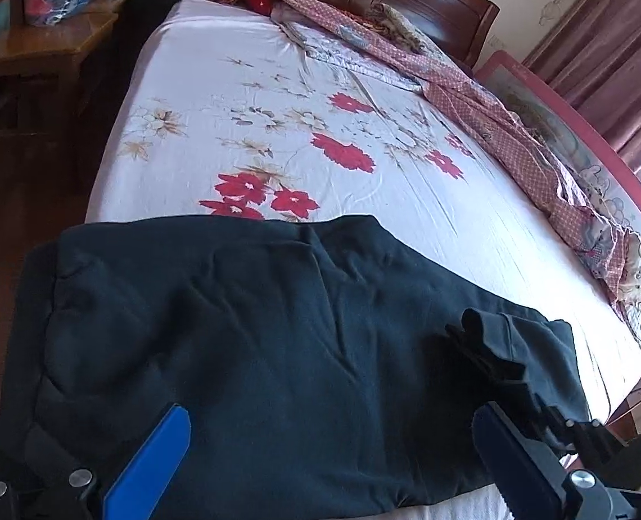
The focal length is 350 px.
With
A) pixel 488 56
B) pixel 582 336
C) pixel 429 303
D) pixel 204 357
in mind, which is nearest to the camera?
pixel 204 357

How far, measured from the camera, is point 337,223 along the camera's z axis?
32.5cm

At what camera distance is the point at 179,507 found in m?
0.138

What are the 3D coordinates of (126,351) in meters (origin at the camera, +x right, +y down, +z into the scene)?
(-0.112, 0.049, 0.171)

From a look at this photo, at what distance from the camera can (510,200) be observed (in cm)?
77.9

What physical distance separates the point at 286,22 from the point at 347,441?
1237mm

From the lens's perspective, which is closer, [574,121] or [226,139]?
[226,139]

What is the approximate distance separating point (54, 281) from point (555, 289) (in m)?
0.774

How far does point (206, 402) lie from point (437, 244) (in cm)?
36.9

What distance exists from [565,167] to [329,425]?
176.5 cm

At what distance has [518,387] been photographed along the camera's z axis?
0.834 feet

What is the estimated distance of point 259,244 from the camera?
0.275 meters

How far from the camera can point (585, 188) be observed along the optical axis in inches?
46.36

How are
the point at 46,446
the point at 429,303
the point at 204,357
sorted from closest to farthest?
1. the point at 46,446
2. the point at 204,357
3. the point at 429,303

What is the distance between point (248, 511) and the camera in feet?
0.507

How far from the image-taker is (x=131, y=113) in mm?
356

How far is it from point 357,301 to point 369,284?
0.083ft

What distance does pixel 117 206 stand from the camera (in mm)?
265

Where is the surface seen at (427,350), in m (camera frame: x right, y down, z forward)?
(0.100, 0.083, 0.303)

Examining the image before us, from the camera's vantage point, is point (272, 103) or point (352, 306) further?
point (272, 103)

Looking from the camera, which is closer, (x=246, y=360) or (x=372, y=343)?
(x=246, y=360)

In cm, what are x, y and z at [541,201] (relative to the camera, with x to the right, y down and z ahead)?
(64.2, -19.5, 86.2)

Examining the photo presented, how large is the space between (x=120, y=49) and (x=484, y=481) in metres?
1.464
